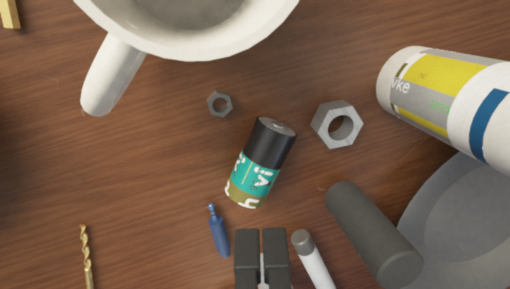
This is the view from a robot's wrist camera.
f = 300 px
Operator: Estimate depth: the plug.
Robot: 202 millimetres
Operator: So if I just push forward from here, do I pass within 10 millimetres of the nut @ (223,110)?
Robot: no
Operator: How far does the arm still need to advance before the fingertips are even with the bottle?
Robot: 41 millimetres
